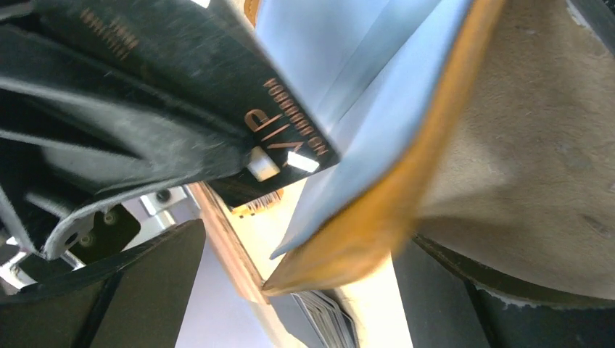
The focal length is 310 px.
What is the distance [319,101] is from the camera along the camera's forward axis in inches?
5.72

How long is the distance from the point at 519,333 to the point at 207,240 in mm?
612

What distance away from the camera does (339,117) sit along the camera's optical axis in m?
0.140

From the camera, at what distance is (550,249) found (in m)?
0.098

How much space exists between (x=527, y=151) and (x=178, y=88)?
0.101 metres

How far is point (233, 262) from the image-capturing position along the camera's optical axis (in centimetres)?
48.5

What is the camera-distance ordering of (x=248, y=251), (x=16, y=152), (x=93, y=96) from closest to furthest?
(x=93, y=96)
(x=16, y=152)
(x=248, y=251)

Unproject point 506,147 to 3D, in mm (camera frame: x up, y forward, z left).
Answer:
(9, 94, -59)

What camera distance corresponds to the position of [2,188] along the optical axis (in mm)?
110

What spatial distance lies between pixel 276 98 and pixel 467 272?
0.071m

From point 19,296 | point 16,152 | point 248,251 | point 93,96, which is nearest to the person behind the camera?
point 19,296

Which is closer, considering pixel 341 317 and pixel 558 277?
pixel 558 277

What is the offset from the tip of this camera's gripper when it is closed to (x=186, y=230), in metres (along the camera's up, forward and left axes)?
(0.002, -0.021, 0.043)

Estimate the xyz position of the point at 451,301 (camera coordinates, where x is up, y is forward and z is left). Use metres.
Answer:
(-0.034, 0.084, -0.038)

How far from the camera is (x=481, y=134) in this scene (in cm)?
9.9

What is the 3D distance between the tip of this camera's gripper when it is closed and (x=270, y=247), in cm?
20.4

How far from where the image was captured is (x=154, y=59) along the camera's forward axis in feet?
0.267

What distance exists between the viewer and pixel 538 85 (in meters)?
0.081

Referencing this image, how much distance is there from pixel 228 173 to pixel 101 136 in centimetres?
4.4

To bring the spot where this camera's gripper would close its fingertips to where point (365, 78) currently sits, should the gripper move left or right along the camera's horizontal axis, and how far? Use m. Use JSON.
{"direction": "right", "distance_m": 0.028}

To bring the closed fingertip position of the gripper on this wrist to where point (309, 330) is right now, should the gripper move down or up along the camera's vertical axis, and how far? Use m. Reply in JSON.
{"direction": "down", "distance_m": 0.098}

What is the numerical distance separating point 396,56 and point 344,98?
0.112 feet

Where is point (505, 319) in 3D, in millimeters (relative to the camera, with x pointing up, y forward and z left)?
(-28, 61, -38)

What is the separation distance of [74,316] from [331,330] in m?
0.212

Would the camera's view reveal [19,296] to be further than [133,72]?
No

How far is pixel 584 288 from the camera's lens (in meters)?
0.095

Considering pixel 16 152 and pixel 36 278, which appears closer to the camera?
pixel 16 152
